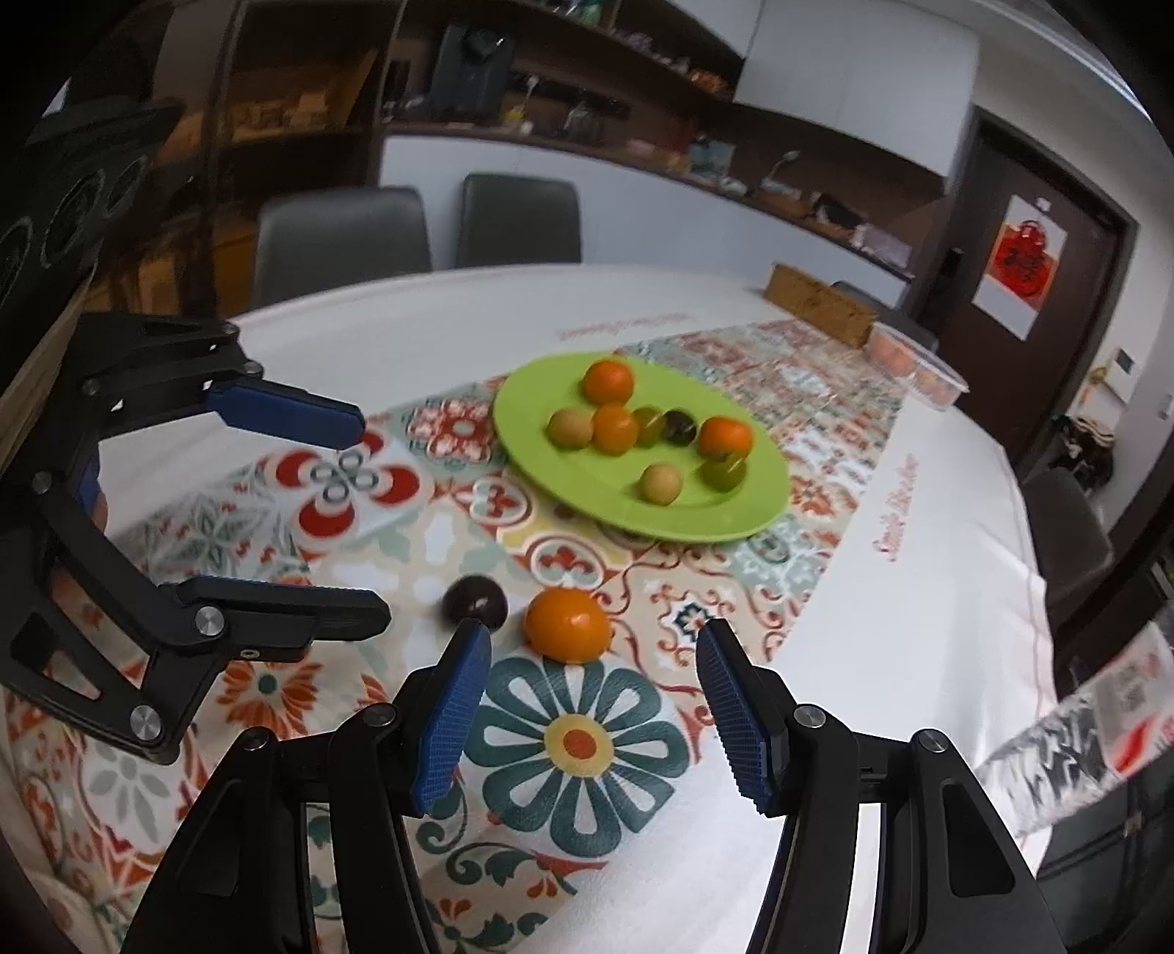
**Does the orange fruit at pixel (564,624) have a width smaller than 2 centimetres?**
No

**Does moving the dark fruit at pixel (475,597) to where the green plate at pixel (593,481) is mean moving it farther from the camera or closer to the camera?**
Farther

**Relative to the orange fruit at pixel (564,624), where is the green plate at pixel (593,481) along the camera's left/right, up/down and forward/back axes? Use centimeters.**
Right: 1.1 centimetres, up: 6.2 centimetres and forward: 9.1 centimetres

